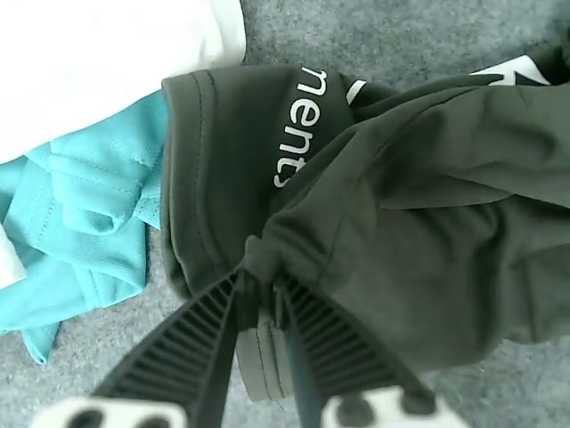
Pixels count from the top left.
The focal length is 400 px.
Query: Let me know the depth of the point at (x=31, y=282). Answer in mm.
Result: 201 millimeters
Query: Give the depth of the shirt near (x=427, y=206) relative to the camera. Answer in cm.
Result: 18.1 centimeters
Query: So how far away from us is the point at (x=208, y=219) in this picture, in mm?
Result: 154 millimeters
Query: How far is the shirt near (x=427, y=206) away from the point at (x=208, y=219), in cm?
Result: 9.7 centimeters
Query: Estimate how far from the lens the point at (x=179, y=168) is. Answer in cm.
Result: 14.6 centimeters
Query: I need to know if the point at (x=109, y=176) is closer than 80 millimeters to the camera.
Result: no
